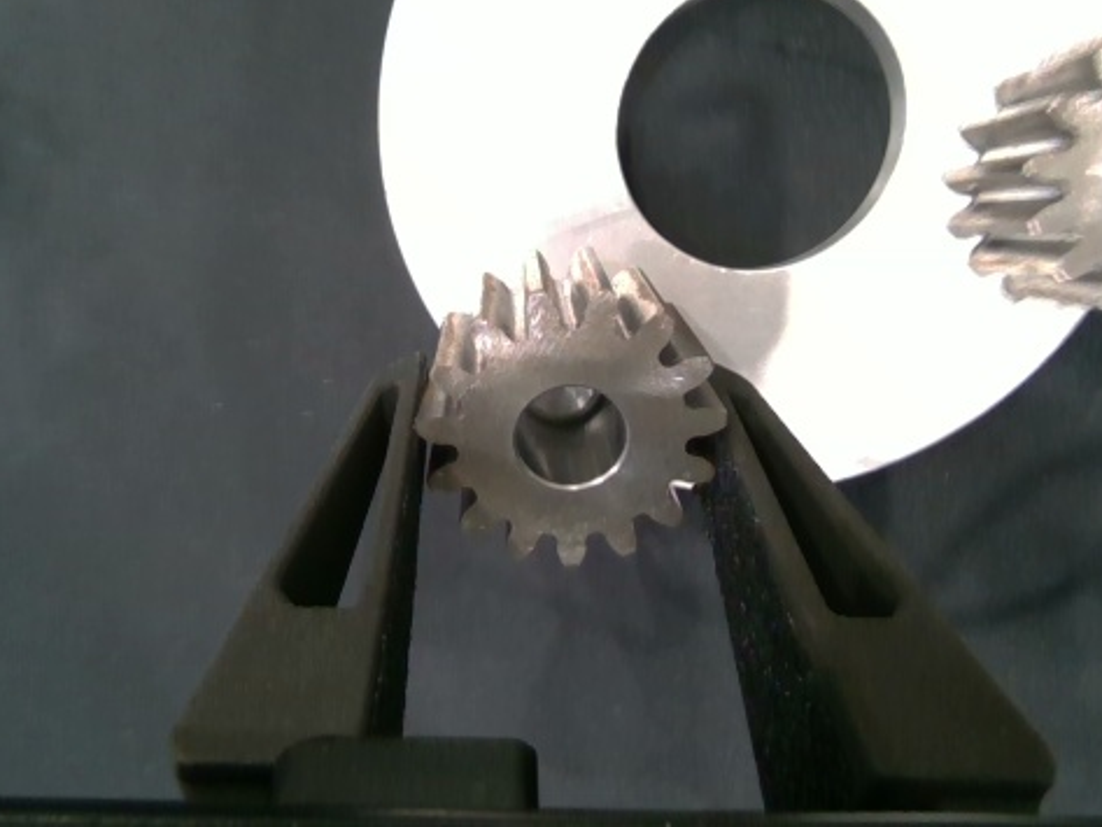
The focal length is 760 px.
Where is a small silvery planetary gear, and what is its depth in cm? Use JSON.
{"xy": [578, 329], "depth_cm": 9.8}
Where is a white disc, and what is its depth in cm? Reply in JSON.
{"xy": [879, 341], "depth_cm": 14.3}
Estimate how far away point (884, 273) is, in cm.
13.9
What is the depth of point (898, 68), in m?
0.132
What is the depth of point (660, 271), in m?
0.143
